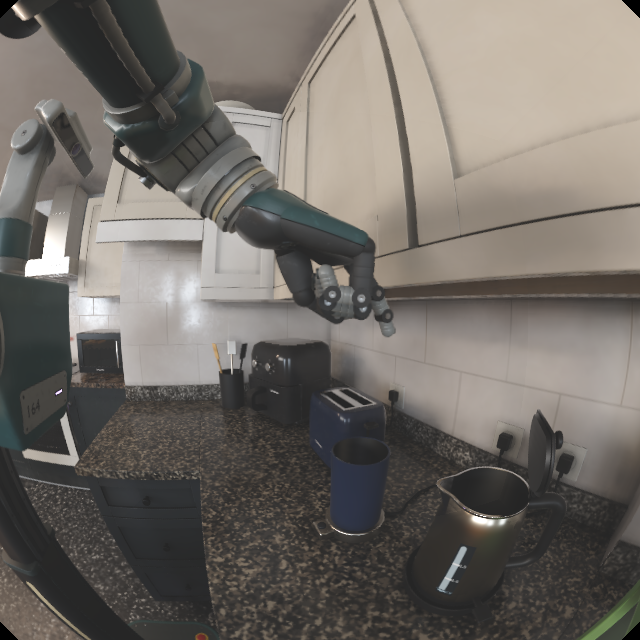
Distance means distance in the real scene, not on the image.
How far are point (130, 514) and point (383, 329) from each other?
93.0cm

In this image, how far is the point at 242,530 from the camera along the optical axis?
1.324 ft

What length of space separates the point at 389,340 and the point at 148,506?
102.5 centimetres

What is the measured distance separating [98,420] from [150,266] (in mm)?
1119

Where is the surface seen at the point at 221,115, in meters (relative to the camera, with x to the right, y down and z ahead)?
(-0.072, -0.149, 0.144)

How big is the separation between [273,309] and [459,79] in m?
1.21

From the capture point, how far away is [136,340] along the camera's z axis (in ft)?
3.43

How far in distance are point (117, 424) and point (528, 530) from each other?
1.31 meters

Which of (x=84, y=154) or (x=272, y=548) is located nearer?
(x=84, y=154)

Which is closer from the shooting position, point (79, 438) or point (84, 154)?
point (84, 154)

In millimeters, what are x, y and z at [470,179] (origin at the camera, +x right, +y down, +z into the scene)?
(152, -142, 212)

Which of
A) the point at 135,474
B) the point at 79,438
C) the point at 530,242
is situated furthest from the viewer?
the point at 79,438

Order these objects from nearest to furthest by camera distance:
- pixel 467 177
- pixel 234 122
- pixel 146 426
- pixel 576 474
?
1. pixel 467 177
2. pixel 576 474
3. pixel 146 426
4. pixel 234 122

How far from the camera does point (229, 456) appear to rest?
0.70 meters

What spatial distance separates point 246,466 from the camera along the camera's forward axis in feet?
2.15

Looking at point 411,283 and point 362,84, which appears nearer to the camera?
point 411,283

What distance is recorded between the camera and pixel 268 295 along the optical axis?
0.96 meters

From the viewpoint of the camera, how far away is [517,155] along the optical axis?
0.16m

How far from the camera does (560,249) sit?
0.14m

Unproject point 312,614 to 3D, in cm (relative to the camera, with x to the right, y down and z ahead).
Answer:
(-1.1, 43.6, 21.6)

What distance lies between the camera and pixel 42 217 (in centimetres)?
123.8

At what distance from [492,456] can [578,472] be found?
0.24m

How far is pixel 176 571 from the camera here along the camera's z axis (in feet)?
1.84
